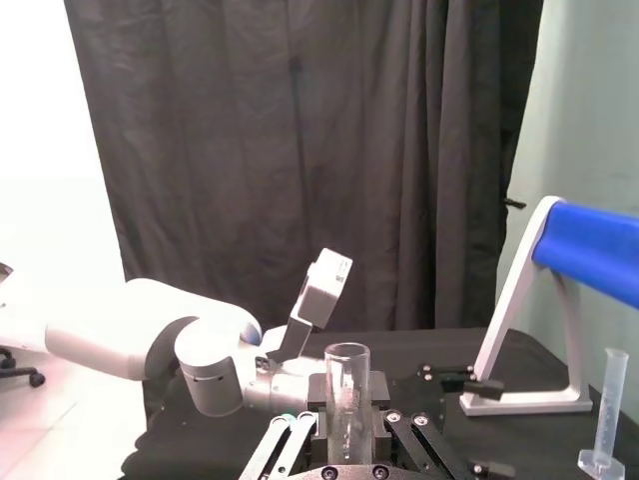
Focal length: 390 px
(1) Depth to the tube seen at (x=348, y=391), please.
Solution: 15 centimetres
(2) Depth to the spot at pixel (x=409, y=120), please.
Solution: 96 centimetres
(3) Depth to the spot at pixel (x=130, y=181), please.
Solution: 125 centimetres
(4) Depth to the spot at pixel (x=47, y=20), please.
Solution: 119 centimetres
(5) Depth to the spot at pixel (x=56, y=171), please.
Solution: 134 centimetres
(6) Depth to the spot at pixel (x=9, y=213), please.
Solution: 144 centimetres
